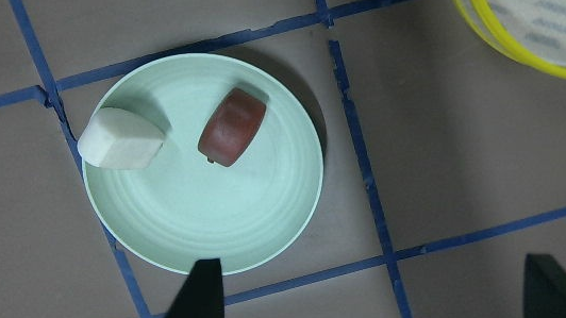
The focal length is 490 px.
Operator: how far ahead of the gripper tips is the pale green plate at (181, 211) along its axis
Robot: 10.8in
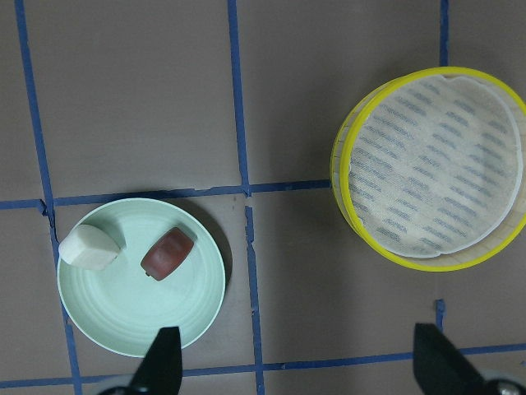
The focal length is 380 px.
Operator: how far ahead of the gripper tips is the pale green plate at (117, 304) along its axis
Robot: 12.2in
